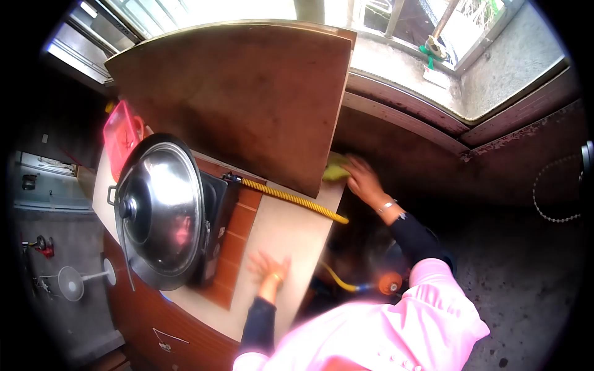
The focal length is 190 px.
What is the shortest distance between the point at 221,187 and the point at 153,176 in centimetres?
20.0

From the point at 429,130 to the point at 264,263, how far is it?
0.559 metres

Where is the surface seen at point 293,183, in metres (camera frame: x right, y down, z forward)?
(-0.036, -0.018, 0.547)

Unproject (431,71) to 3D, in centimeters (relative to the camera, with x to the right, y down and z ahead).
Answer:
(31.0, -29.1, 32.3)

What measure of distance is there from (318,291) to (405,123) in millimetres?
1102

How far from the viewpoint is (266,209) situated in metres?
0.582

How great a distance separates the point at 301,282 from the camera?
0.529 m

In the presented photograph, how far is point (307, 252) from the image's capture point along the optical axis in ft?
1.795

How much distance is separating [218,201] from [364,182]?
379mm

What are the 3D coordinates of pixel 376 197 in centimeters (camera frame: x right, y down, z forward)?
(17.2, 2.0, 44.2)

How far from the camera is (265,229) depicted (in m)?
0.575

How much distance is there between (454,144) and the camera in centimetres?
27.1

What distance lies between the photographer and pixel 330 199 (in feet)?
1.890

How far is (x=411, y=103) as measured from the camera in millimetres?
244

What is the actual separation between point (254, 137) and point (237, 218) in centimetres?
29.9

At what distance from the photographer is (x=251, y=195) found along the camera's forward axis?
1.878 feet

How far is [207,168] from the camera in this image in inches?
23.36
